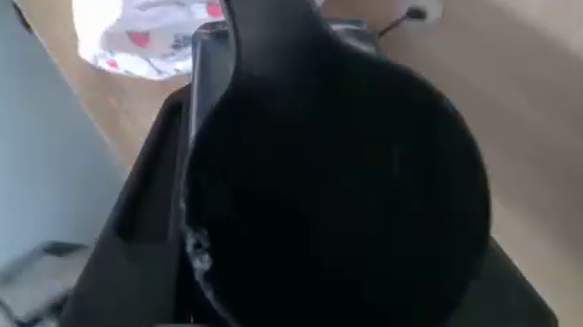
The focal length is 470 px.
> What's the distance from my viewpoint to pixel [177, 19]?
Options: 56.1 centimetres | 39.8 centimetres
56.1 centimetres
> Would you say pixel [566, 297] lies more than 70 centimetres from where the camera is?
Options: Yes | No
No
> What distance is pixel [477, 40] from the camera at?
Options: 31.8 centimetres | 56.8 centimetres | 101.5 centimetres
56.8 centimetres
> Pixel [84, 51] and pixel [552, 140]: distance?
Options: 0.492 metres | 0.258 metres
0.492 metres
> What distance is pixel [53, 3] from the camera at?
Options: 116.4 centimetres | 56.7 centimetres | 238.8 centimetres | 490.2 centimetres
56.7 centimetres
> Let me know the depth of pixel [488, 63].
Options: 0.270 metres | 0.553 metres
0.553 metres
